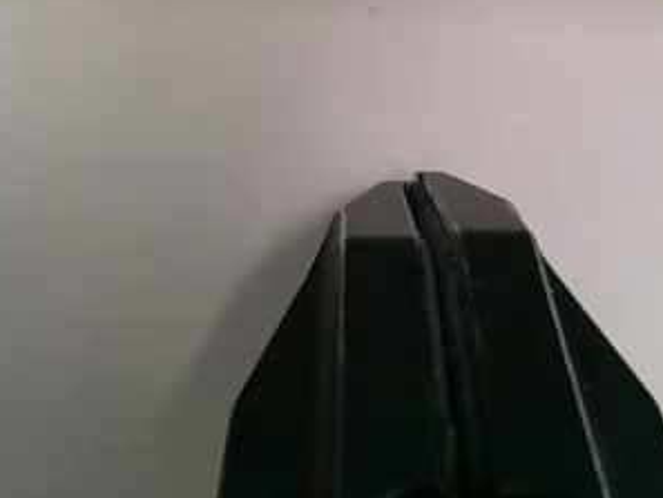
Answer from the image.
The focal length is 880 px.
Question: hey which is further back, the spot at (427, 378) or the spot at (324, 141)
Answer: The spot at (324, 141).

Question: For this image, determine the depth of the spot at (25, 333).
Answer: ~91 millimetres.

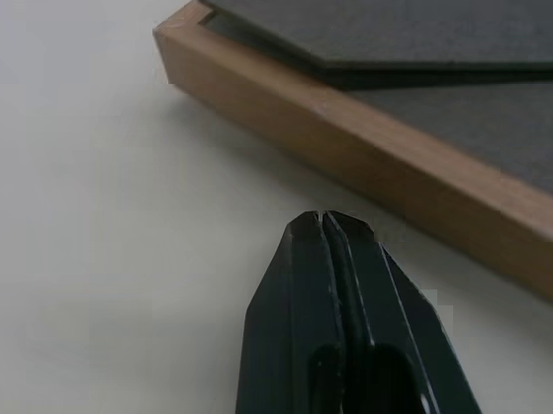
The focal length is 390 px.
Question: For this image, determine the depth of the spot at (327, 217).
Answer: ~81 millimetres.

